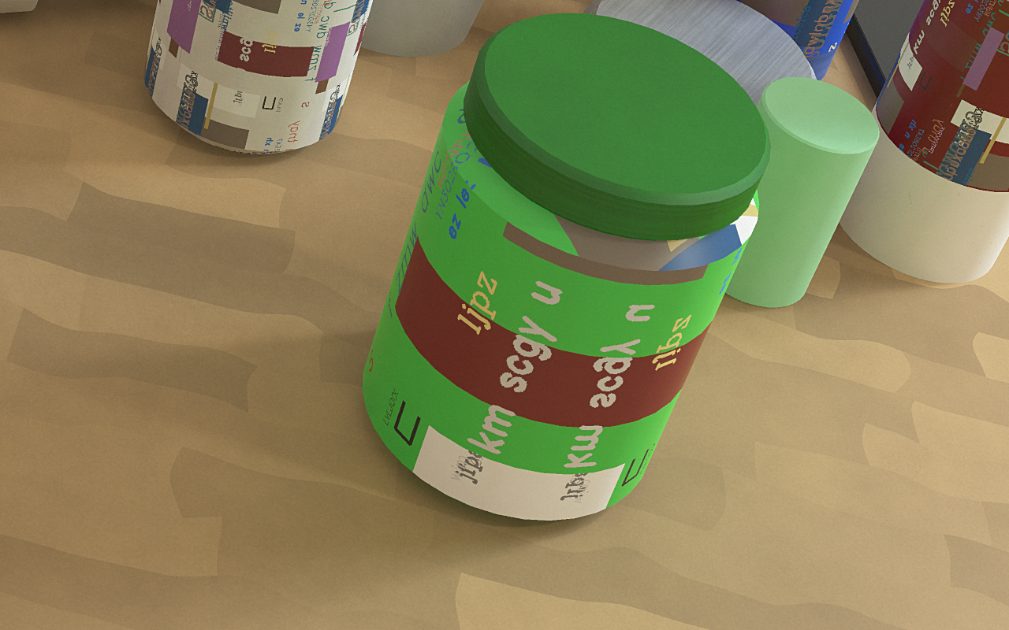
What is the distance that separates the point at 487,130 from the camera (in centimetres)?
52.5

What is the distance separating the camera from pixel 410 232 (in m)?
0.567

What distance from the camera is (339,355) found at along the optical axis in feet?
2.021

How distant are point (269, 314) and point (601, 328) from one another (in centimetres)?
12.6

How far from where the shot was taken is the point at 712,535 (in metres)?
0.603

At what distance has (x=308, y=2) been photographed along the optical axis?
2.080 feet

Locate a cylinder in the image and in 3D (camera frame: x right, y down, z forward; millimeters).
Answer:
[802,186], at (90, -39, 656)

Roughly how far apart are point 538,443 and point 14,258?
16.3 centimetres

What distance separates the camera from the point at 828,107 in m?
0.665

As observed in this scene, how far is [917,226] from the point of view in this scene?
0.712 metres

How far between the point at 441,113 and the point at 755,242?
11.9 cm

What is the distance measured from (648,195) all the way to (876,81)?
0.313 metres

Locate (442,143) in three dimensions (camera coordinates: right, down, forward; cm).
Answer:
(-1.6, -4.3, 54.3)

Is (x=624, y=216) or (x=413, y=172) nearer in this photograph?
(x=624, y=216)

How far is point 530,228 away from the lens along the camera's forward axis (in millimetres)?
522

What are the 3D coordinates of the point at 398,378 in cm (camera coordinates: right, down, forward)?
(-2.8, 1.7, 57.3)

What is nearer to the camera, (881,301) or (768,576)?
(768,576)

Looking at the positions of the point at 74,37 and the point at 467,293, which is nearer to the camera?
the point at 467,293
